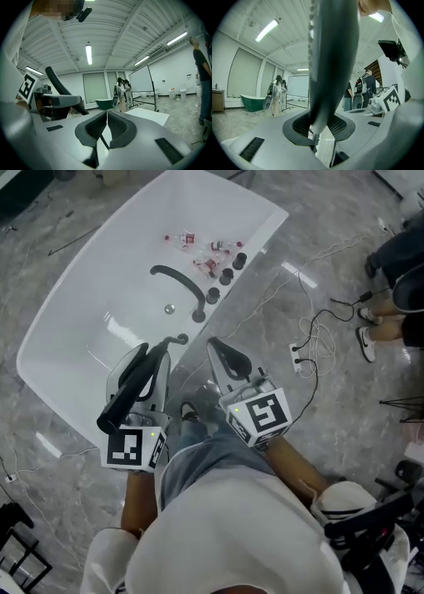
Checking: how far is the surface at <284, 46> from my camera right now in feet? No need to be exact. Reply in plain English.
Looks like 6 ft.
Guess how far the surface at <306, 57> is from the lens. Report lengths in feet. No need to be exact. Reply in plain English.
About 11 ft.
Measure the straight-line distance from the surface at <306, 57> to the surface at <284, 46>. Report lengths in feet. No need to be exact. Reply in plain English.
Straight line: 6 ft.
